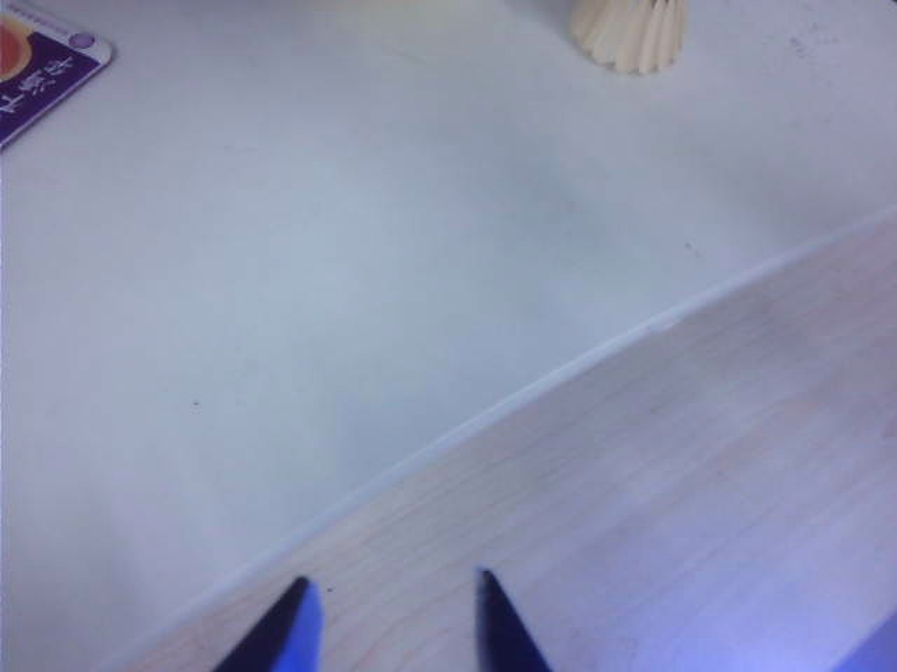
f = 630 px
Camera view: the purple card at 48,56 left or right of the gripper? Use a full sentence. To bring the tool in line with the purple card at 48,56, nudge it left.
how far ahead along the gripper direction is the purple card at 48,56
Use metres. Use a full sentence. The approach depth from the fingertips to the purple card at 48,56 is about 0.238 meters.
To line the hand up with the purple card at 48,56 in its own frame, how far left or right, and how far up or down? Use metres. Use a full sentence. The sideways and vertical offset from the gripper's axis to the purple card at 48,56 is 0.174 meters left and 0.052 meters up.
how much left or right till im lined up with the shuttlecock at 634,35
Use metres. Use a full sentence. Centering the tool tip on the shuttlecock at 634,35 calls for a sideways translation of 0.094 meters right.
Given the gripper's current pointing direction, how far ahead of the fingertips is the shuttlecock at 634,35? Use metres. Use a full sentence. For the fingertips to be even with the shuttlecock at 634,35, the arm must advance 0.292 meters.
